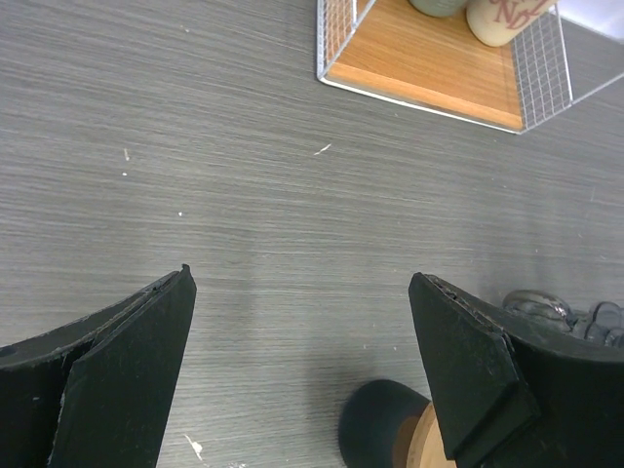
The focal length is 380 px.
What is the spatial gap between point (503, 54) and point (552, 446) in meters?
0.59

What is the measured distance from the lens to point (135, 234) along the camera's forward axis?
1.021 feet

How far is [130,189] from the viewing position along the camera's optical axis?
1.043 feet

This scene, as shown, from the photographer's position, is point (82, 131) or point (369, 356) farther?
point (369, 356)

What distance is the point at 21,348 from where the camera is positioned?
7.5 cm

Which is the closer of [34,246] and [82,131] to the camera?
[34,246]

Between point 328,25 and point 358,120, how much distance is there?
11.1 cm

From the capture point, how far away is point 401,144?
0.44 metres

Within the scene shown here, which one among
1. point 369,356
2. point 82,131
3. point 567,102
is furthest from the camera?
point 567,102

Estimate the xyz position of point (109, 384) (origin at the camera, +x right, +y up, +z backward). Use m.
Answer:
(-0.045, -0.033, -0.083)

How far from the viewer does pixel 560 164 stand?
54.4 cm

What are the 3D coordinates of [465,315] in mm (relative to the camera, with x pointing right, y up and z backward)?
(39, -20, -98)

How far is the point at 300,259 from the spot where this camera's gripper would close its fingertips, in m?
0.21

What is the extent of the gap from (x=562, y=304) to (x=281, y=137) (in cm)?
31.7

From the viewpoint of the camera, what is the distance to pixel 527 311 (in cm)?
38.5

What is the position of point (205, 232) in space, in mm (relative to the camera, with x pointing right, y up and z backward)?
(-94, 3, -333)

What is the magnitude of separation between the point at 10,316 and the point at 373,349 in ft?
0.97

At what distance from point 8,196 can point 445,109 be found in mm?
451

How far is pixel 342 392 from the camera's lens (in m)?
0.35

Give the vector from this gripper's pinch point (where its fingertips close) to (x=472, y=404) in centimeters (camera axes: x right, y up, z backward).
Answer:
(4.3, -2.4, 5.5)

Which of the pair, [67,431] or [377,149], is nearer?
[67,431]

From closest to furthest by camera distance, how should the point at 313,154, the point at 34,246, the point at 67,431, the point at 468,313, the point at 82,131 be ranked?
the point at 67,431, the point at 468,313, the point at 34,246, the point at 82,131, the point at 313,154

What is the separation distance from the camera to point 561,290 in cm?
48.5

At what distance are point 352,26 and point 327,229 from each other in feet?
0.61

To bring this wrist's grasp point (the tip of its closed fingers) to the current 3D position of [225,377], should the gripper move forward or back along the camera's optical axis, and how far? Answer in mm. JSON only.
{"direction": "forward", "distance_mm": 163}

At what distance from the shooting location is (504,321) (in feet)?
0.30

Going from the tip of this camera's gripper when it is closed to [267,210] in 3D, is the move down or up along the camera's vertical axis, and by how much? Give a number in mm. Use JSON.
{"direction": "up", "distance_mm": 42}
